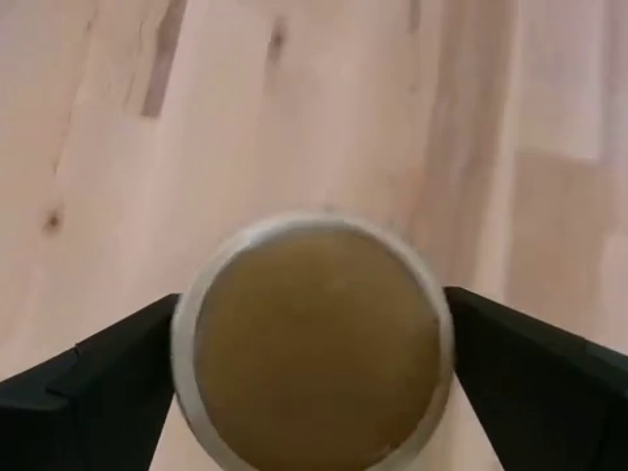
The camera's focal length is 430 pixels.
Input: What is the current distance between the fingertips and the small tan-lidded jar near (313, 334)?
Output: 19 mm.
